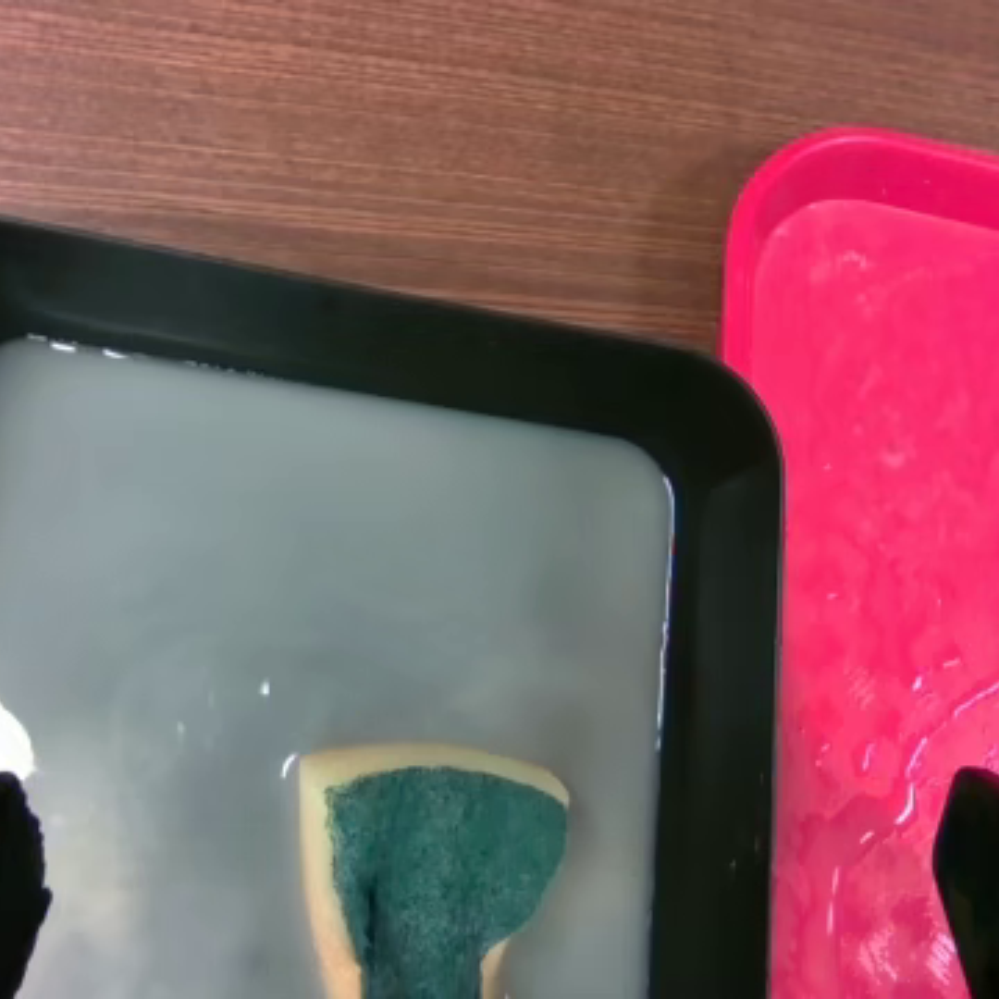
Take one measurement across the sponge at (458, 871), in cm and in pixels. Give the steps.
Actual span ≈ 4.9 cm
Edges: (303, 871), (559, 871)
Apparent span = 559 − 303 = 256 px
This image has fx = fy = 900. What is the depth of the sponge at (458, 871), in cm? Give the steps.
Depth = focal length × actual span / apparent span = 900 × 4.9 / 256 = 17.2 cm
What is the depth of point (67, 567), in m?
0.193
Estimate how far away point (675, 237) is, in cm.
24.8
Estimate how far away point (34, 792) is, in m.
0.183
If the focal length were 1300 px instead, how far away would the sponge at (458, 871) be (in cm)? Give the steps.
Depth = focal length × actual span / apparent span = 1300 × 4.9 / 256 = 24.9 cm
